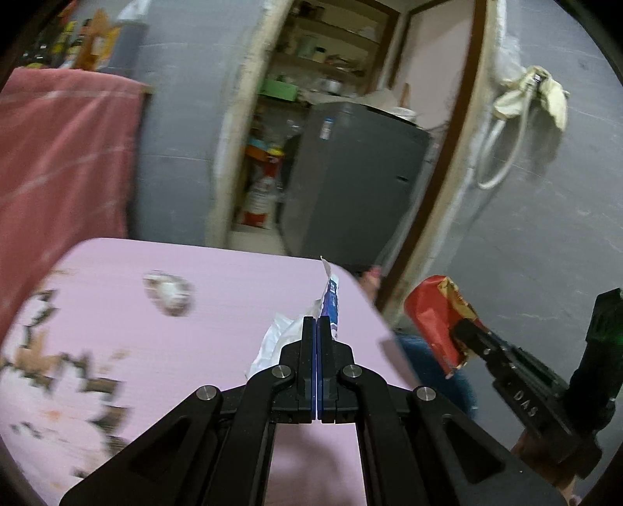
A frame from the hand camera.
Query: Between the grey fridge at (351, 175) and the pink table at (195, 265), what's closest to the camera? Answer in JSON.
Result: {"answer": "pink table"}
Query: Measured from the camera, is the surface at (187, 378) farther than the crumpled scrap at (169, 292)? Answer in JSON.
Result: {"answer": false}
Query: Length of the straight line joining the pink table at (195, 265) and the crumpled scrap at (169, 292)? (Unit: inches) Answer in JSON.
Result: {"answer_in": 3.6}
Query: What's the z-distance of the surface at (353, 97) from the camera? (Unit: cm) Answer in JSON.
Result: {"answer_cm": 152.6}
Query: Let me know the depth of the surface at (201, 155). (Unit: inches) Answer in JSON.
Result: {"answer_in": 19.0}
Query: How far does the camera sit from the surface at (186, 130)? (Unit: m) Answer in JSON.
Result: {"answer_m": 0.439}
